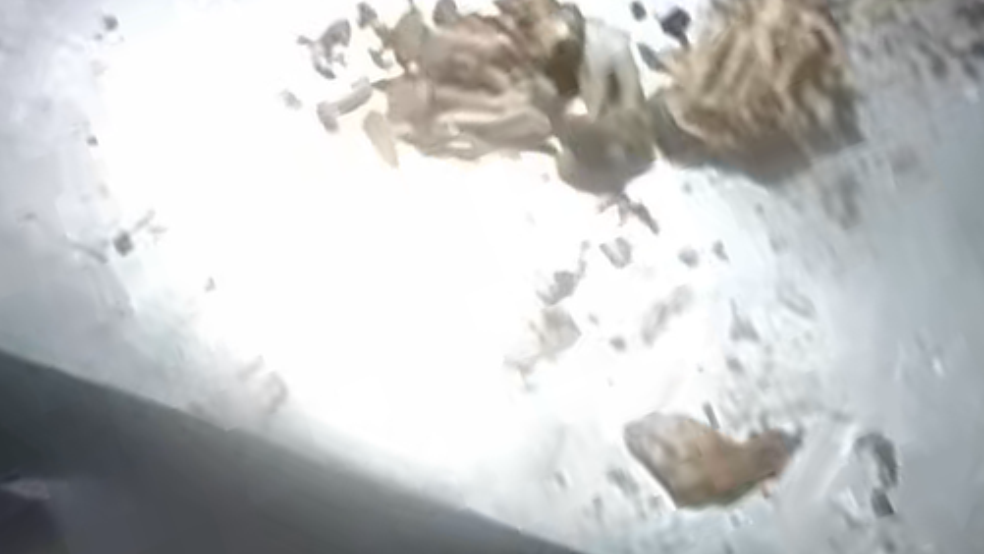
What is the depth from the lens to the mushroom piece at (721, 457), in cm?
61.3
